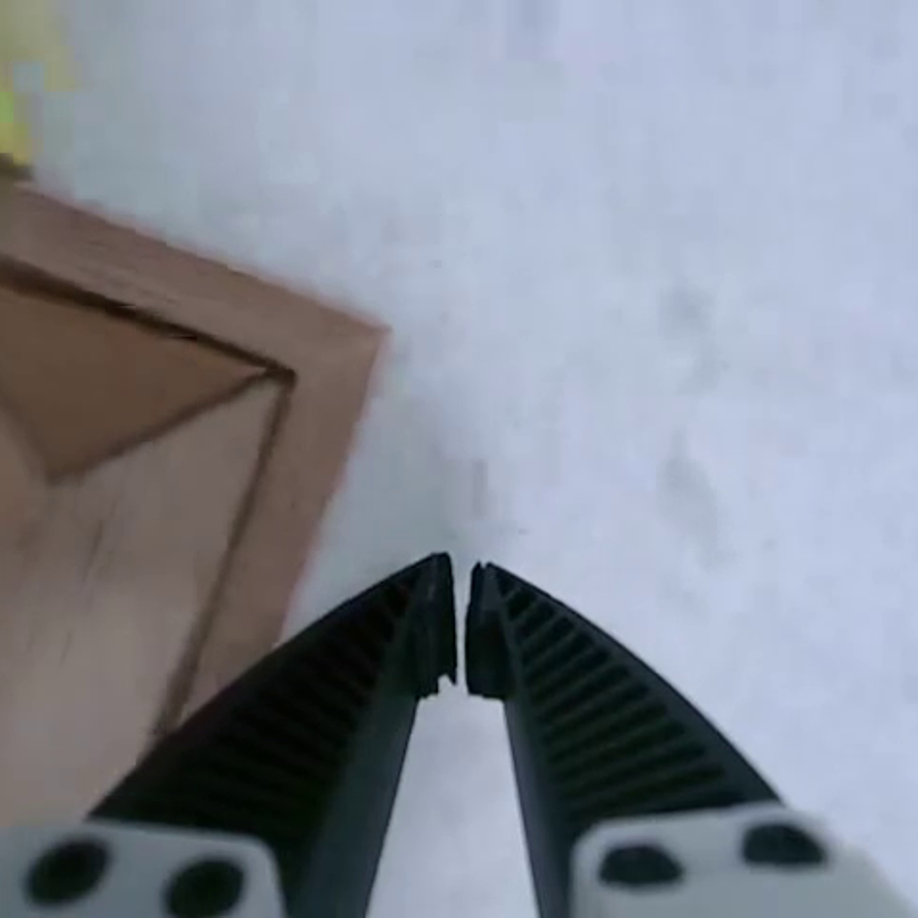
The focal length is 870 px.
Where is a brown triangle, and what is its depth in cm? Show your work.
Position in the image: (73, 373)
Edge pixels: (47, 476), (114, 303)
Apparent size = √((114 - 47)² + (476 - 303)²) = 186 px
Physical size ≈ 2.8 cm
Depth = focal length × physical size / apparent size = 870 × 2.8 / 186 = 13.1 cm
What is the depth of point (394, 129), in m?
0.120
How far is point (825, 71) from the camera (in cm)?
11.7
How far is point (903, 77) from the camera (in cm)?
11.7
